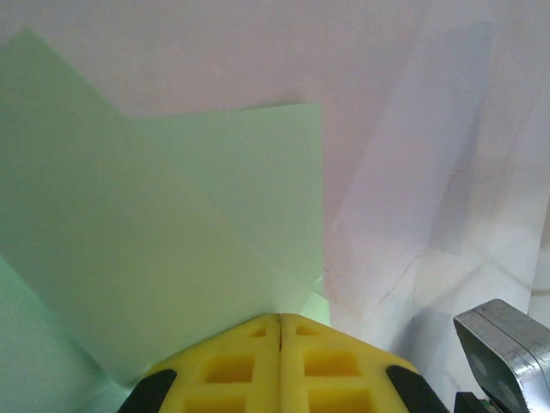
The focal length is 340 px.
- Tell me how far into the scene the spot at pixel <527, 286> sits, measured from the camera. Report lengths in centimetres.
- roughly 47.0cm
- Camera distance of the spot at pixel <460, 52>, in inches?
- roughly 6.2in
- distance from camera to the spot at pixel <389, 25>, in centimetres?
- roughly 11.2cm
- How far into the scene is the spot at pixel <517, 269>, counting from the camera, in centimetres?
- roughly 38.5cm
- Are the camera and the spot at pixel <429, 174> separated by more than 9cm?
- yes
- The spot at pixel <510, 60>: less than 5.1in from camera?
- no
